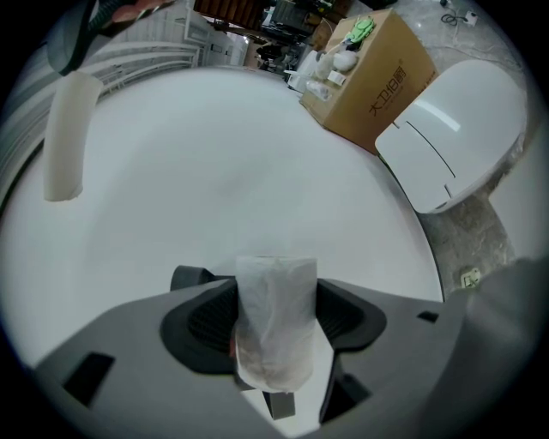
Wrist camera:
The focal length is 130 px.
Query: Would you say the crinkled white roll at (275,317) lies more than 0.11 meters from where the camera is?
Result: No
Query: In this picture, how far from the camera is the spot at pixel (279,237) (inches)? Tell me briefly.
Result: The distance between the lens and the spot at pixel (279,237) is 8.3 inches.
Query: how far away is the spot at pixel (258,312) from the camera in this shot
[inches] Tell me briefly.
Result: Seen from the camera, the spot at pixel (258,312) lies at a depth of 3.0 inches.
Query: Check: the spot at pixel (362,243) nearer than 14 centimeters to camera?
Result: No
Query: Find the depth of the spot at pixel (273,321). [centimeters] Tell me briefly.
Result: In this image, the depth of the spot at pixel (273,321) is roughly 7.2 centimeters.
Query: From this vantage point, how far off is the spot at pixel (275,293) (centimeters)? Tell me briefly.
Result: From the lens, the spot at pixel (275,293) is about 7.4 centimeters away.
